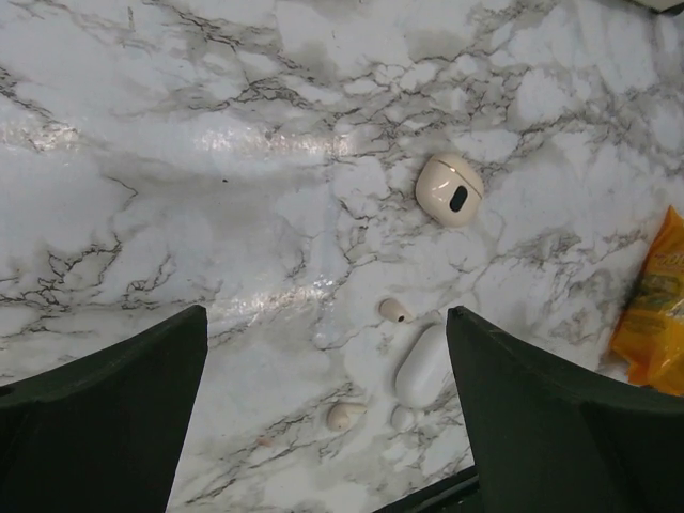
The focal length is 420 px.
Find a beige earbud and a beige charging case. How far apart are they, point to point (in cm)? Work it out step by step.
Beige earbud: pixel (338, 416), depth: about 29.6 cm
Beige charging case: pixel (450, 189), depth: about 28.5 cm
Gap across the image: about 17.6 cm
Depth gap = 29.6 - 28.5 = 1.1 cm
Distance = sqrt(gap across the image^2 + depth gap^2) = sqrt(17.6^2 + 1.1^2) = 17.6 cm
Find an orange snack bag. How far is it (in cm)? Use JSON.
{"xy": [647, 339], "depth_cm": 46.0}
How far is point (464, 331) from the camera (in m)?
0.128
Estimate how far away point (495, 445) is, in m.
0.103
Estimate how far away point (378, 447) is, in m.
0.324
